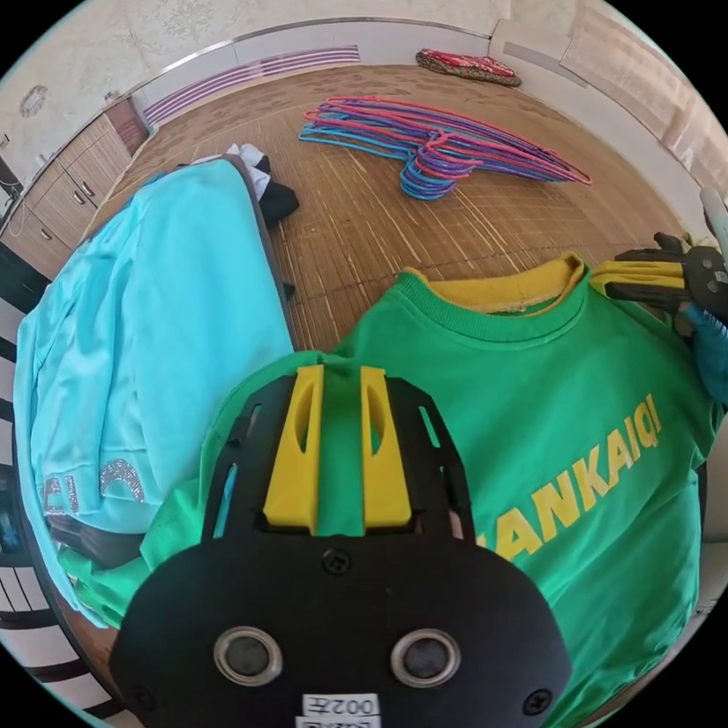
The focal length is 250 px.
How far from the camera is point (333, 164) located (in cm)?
34.7

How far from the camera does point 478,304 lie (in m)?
0.222

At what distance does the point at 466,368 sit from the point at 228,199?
11.93 inches

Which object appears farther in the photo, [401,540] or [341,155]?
[341,155]

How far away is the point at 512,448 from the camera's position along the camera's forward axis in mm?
178

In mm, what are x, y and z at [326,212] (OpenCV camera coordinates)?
(-47, -204, 297)

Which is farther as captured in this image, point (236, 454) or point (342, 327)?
point (342, 327)

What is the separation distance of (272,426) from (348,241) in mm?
254

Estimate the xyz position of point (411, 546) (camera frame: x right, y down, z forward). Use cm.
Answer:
(1.2, 4.3, 4.9)

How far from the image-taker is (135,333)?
0.542ft

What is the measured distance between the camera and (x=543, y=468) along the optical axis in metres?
0.175

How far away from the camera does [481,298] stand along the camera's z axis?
22.6cm

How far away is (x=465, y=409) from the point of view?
188mm

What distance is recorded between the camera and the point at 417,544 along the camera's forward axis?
49mm

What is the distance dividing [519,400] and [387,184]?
0.338 meters

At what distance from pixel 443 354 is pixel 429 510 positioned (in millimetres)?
155

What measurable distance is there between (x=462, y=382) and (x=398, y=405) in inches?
4.66

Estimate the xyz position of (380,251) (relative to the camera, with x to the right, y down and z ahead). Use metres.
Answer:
(0.020, -0.128, 0.268)

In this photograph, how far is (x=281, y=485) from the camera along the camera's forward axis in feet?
0.218

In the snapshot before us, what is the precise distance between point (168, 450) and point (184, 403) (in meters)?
0.040

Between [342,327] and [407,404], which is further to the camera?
[342,327]

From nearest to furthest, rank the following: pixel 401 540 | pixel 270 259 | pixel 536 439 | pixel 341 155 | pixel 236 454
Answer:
pixel 401 540 → pixel 236 454 → pixel 536 439 → pixel 270 259 → pixel 341 155

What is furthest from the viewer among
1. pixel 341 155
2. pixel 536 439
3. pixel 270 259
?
pixel 341 155
